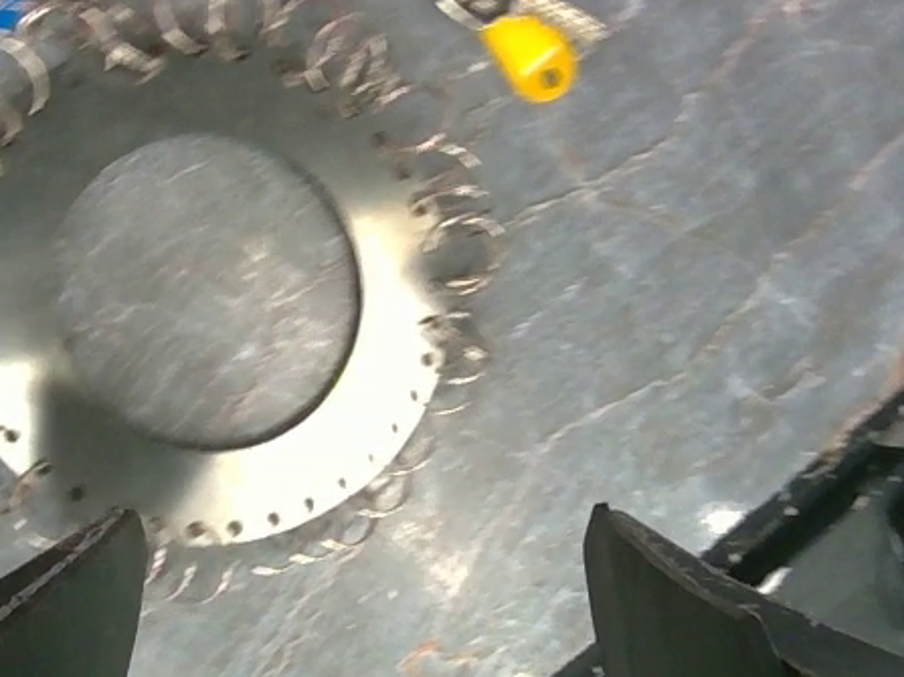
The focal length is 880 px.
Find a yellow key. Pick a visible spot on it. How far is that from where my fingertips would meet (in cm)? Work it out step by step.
Where the fingertips would meet: pixel (365, 534), depth ≈ 14.9 cm
Yellow key: pixel (530, 49), depth ≈ 26.4 cm
Forward = object depth - fingertip depth = 26.4 - 14.9 = 11.5 cm
Right of the fingertips ≈ 4.9 cm
Down from the fingertips ≈ -13.3 cm
Distance = sqrt(forward^2 + right^2 + down^2) = sqrt(11.5^2 + 4.9^2 + (-13.3)^2) = 18.3 cm
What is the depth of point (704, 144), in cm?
29.5
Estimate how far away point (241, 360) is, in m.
0.251
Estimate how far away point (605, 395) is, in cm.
29.5
